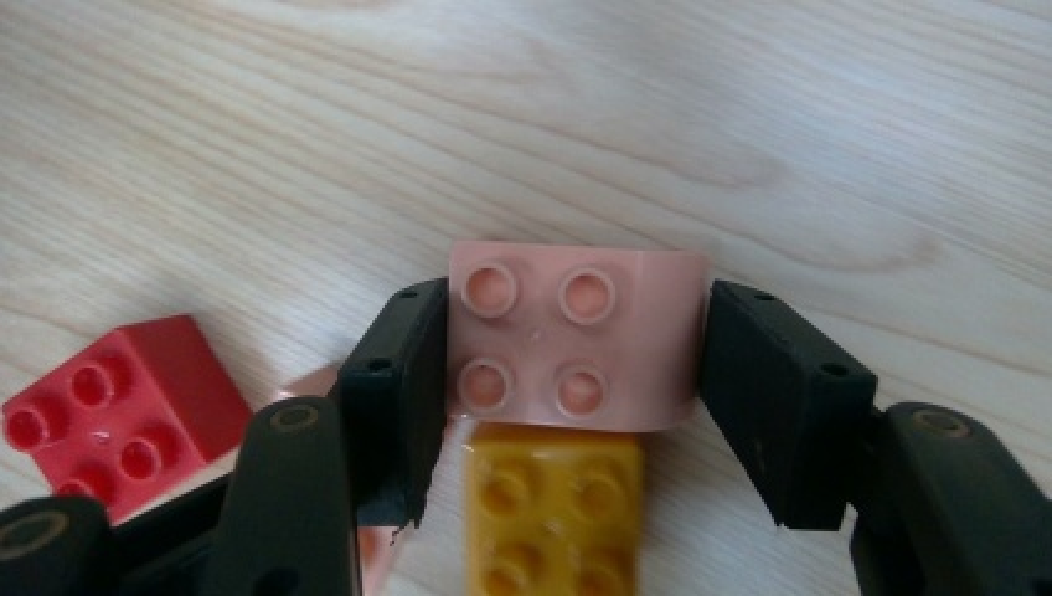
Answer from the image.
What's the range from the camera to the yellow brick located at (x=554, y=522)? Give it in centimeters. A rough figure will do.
8 cm.
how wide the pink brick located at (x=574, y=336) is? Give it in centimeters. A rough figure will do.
3 cm.
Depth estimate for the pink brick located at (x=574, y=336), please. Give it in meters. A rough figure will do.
0.09 m.
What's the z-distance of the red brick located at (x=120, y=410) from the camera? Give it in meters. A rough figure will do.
0.10 m.
